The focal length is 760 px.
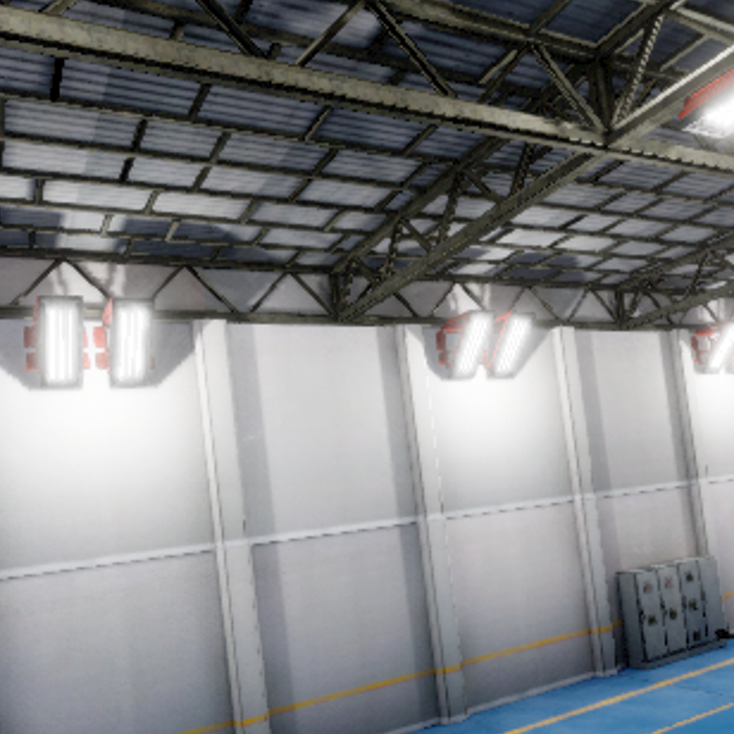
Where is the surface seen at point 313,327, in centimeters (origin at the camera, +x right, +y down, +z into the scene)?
(-94, -66, 1501)

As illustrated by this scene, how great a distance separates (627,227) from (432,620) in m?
8.57

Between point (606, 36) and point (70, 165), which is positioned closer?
point (606, 36)

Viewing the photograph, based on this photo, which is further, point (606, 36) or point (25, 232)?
point (25, 232)

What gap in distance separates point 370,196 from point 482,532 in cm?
731

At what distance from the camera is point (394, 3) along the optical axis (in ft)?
24.9

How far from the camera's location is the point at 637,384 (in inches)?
723

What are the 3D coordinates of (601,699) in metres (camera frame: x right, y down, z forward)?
(4.75, 6.72, 14.23)

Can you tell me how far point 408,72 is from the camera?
29.6ft

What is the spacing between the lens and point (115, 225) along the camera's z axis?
12637 millimetres

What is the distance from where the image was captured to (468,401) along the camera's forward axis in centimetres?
1615

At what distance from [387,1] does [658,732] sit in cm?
1149

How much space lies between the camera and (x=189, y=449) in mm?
13505

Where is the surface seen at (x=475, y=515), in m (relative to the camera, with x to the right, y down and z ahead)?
(2.33, 3.18, 15.62)

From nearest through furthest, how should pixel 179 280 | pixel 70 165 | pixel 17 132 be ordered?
pixel 17 132 → pixel 70 165 → pixel 179 280

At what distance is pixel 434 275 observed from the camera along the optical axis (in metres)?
16.4

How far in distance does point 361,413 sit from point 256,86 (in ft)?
28.9

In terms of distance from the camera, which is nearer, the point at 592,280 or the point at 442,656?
the point at 442,656

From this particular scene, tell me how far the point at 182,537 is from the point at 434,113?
8.57 metres

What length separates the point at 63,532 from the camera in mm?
12404

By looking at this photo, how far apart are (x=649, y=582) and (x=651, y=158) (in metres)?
11.0

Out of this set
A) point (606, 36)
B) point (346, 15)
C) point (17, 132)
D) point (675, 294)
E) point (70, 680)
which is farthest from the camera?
point (675, 294)

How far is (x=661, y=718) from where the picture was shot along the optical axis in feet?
41.1
